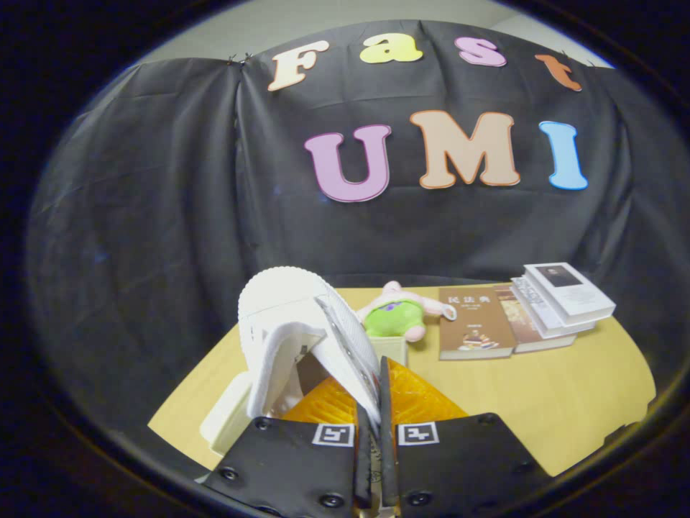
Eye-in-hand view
Operator: Based on this photo, what's the distance between the plush toy near (x=396, y=313) and the orange-lidded storage box near (x=414, y=403)?
Robot: roughly 40.0 centimetres
Operator: How much is the distance from the point at (x=506, y=198) to the point at (x=435, y=263)?
Robot: roughly 39.5 centimetres
Operator: How much distance separates the camera from the point at (x=445, y=290)?
Robot: roughly 64.2 centimetres
Operator: Please tell me the depth of the orange-lidded storage box near (x=414, y=403) as seen from the camera.
Robot: roughly 8.3 centimetres
